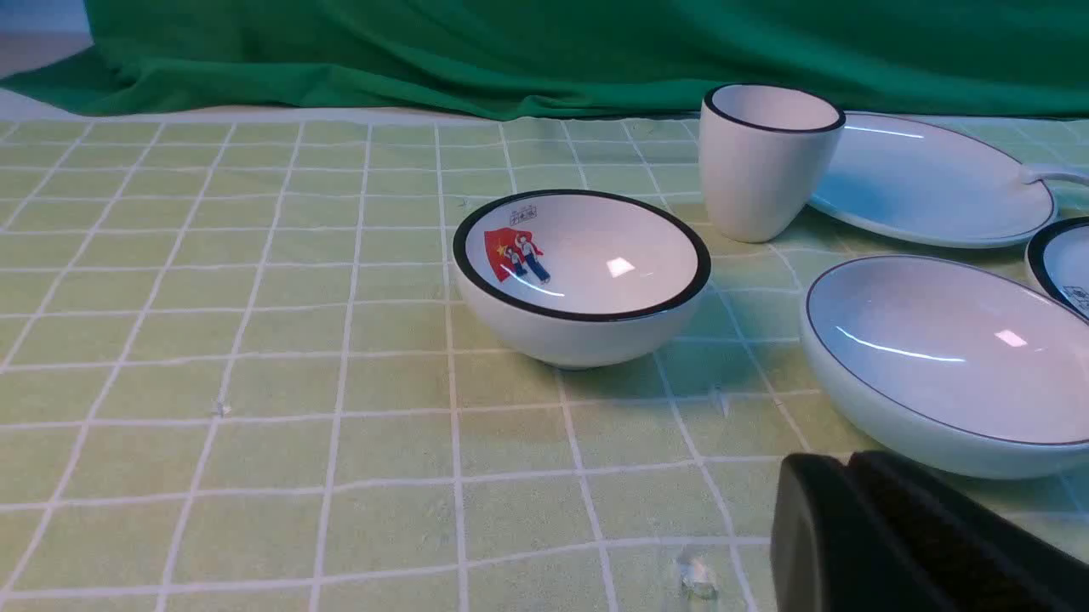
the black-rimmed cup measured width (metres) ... 0.07
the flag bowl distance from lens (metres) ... 0.38
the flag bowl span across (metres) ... 0.10
